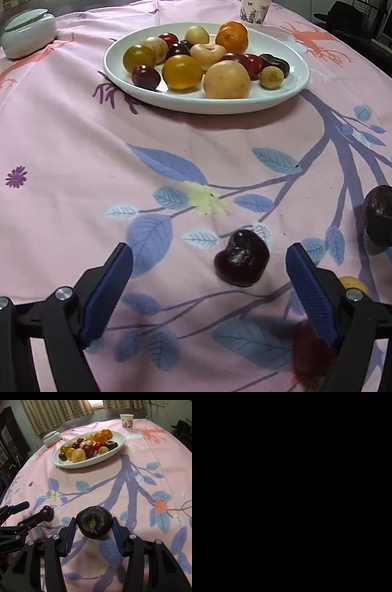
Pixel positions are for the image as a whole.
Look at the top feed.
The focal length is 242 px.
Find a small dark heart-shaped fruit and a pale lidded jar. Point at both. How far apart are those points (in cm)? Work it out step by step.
Small dark heart-shaped fruit: pixel (241, 264), depth ≈ 12.6 cm
Pale lidded jar: pixel (30, 32), depth ≈ 32.3 cm
Difference across the image ≈ 52.2 cm
Depth difference = 32.3 - 12.6 = 19.7 cm
Straight-line distance = √(difference across the image² + depth difference²) = √(52.2² + 19.7²) = 55.8 cm
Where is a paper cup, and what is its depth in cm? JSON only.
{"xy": [256, 6], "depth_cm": 40.9}
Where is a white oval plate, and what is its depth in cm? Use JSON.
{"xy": [209, 105], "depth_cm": 19.5}
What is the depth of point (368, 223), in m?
0.14
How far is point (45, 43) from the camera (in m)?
0.37
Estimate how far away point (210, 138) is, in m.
0.21
